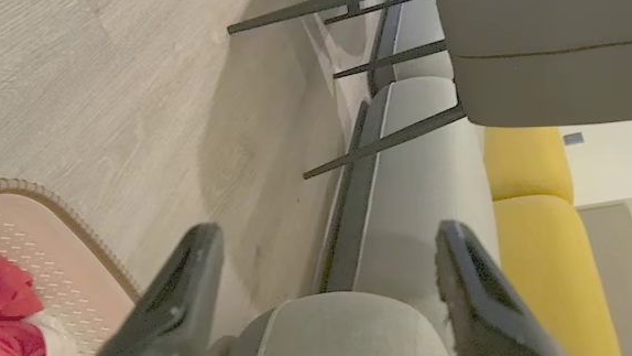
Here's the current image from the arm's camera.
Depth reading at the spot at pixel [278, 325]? about 0.8 metres
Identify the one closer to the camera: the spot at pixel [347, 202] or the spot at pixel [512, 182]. the spot at pixel [347, 202]
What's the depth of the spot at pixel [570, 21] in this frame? about 0.9 metres
